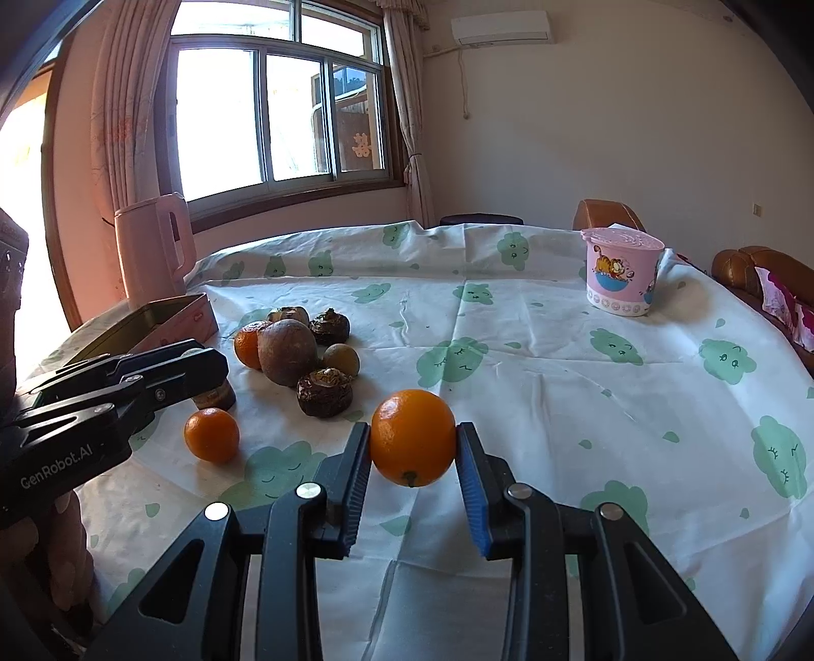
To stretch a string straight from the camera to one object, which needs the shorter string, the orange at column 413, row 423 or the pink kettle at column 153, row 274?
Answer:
the orange
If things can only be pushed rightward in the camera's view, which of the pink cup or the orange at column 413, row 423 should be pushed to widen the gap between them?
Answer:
the pink cup
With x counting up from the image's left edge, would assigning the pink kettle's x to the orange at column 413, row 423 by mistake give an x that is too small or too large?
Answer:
too small
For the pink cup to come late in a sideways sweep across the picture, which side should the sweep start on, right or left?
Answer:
left
